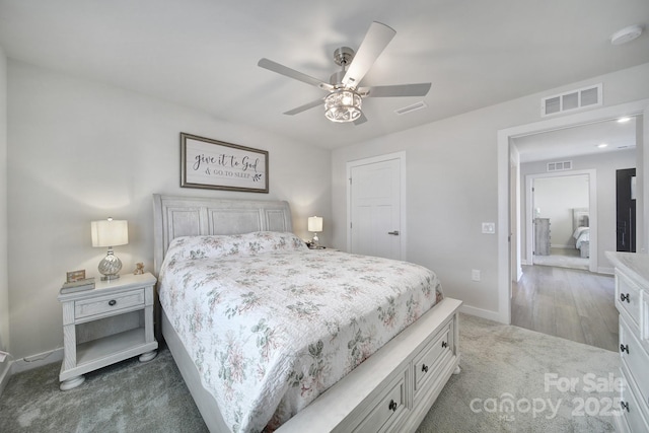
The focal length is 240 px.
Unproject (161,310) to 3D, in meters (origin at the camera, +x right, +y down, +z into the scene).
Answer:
(-1.58, 0.92, 2.33)

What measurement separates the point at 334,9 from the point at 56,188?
2.68 m

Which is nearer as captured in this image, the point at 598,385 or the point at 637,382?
the point at 637,382

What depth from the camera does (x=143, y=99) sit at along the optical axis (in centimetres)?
253

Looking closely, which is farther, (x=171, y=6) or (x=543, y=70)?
(x=543, y=70)

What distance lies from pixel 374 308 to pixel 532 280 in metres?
4.84

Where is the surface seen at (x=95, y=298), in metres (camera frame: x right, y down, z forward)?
(-1.76, 0.63, 1.84)

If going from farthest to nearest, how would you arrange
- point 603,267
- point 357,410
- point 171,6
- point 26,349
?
point 603,267, point 26,349, point 171,6, point 357,410

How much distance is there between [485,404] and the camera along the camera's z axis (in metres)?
1.57

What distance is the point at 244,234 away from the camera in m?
2.89

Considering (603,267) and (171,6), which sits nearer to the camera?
(171,6)

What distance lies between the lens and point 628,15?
5.01 feet

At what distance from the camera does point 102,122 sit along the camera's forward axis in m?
2.30

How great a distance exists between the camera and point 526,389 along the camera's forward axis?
1.70 meters

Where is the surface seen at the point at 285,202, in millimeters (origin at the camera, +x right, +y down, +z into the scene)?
(-598, -217, 3662)

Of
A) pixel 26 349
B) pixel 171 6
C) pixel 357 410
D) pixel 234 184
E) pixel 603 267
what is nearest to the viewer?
pixel 357 410

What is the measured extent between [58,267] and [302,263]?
213 cm

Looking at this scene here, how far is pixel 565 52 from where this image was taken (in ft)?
6.14

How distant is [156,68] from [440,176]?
3.31 m

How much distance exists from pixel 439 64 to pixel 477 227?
1907mm

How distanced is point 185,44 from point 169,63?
0.35m

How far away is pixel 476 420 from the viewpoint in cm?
145

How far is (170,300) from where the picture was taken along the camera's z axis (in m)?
1.89
